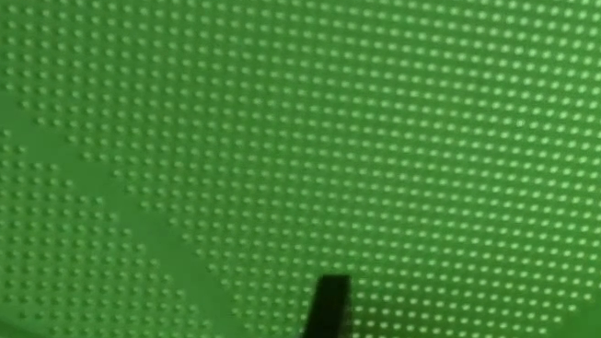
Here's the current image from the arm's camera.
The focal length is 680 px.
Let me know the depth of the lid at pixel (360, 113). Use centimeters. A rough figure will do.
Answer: about 16 centimeters
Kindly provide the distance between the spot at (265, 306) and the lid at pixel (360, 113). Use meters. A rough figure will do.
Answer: about 0.05 meters
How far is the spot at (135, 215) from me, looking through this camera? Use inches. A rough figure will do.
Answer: about 7 inches
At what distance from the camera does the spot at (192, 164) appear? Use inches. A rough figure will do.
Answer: about 7 inches
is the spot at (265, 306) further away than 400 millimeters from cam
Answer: no
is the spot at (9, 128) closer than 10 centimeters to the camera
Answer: no
